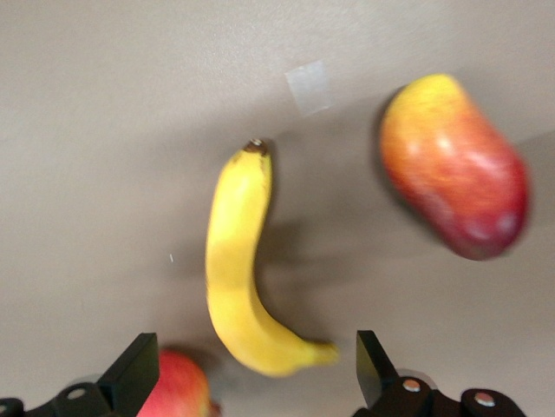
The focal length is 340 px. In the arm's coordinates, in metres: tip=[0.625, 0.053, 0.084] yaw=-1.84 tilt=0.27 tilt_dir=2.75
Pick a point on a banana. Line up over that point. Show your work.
Banana: at (257, 340)
Spot straight below the gripper: (270, 251)
Gap right in the image ~ -0.009 m
Gap up in the image ~ -0.057 m
Image right, in the arm's axes = (cos(yaw), sin(yaw)) = (cos(-1.84), sin(-1.84)) = (-0.266, -0.964)
Image up, in the arm's axes = (-sin(yaw), cos(yaw)) = (0.964, -0.266)
Move = gap right * image right + gap up * image up = -0.009 * (-0.266, -0.964) + (-0.057) * (0.964, -0.266) = (-0.053, 0.024) m
Goal = tip + move = (0.625, 0.053) + (-0.053, 0.024) = (0.572, 0.077) m
Distance to move = sqrt((-0.053)**2 + 0.024**2) = 0.058 m
Lined up to begin with (within 0.02 m)? 0.058 >= 0.02, so no
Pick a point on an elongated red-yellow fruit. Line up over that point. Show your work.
Elongated red-yellow fruit: at (449, 162)
Spot straight below the gripper: (270, 251)
Gap right in the image ~ 0.099 m
Gap up in the image ~ 0.077 m
Image right, in the arm's axes = (cos(yaw), sin(yaw)) = (cos(-1.84), sin(-1.84)) = (-0.266, -0.964)
Image up, in the arm's axes = (-sin(yaw), cos(yaw)) = (0.964, -0.266)
Move = gap right * image right + gap up * image up = 0.099 * (-0.266, -0.964) + 0.077 * (0.964, -0.266) = (0.048, -0.116) m
Goal = tip + move = (0.625, 0.053) + (0.048, -0.116) = (0.673, -0.063) m
Distance to move = sqrt(0.048**2 + (-0.116)**2) = 0.126 m
Lined up to begin with (within 0.02 m)? 0.126 >= 0.02, so no
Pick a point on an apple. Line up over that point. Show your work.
Apple: at (179, 394)
Spot straight below the gripper: (270, 251)
Gap right in the image ~ -0.067 m
Gap up in the image ~ -0.096 m
Image right, in the arm's axes = (cos(yaw), sin(yaw)) = (cos(-1.84), sin(-1.84)) = (-0.266, -0.964)
Image up, in the arm's axes = (-sin(yaw), cos(yaw)) = (0.964, -0.266)
Move = gap right * image right + gap up * image up = -0.067 * (-0.266, -0.964) + (-0.096) * (0.964, -0.266) = (-0.075, 0.090) m
Goal = tip + move = (0.625, 0.053) + (-0.075, 0.090) = (0.550, 0.143) m
Distance to move = sqrt((-0.075)**2 + 0.090**2) = 0.117 m
Lined up to begin with (within 0.02 m)? 0.117 >= 0.02, so no
